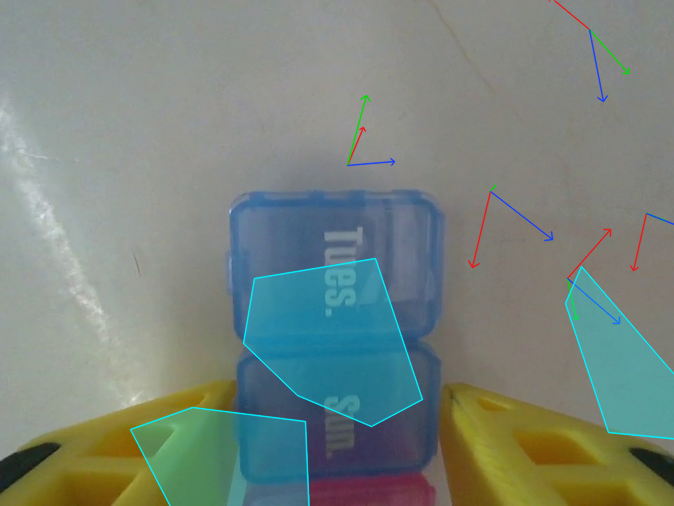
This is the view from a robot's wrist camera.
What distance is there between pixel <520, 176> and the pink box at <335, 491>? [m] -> about 0.084 meters
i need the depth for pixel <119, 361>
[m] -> about 0.097 meters
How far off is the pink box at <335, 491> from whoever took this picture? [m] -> about 0.087 meters
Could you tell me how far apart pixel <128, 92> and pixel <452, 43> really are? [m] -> about 0.074 meters
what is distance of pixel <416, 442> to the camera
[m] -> about 0.086 meters
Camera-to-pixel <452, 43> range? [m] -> about 0.095 meters
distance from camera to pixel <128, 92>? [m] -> about 0.088 meters
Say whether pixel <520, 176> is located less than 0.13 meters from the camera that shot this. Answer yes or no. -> yes
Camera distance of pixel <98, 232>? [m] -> about 0.092 meters
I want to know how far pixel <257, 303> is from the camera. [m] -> about 0.080 meters
